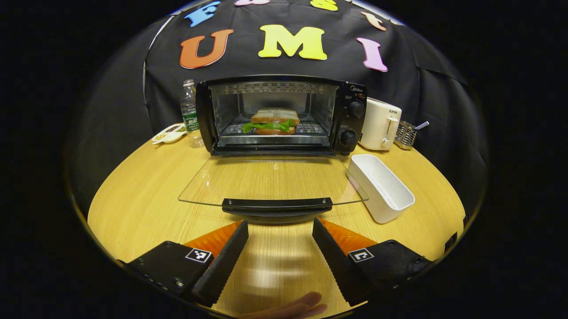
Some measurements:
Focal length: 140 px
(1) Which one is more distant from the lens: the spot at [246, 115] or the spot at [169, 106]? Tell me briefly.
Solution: The spot at [169, 106], by depth.
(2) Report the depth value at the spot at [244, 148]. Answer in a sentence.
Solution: It's 0.297m away.
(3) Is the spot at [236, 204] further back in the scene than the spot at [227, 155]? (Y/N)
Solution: N
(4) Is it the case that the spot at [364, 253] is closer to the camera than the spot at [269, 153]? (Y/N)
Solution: Y
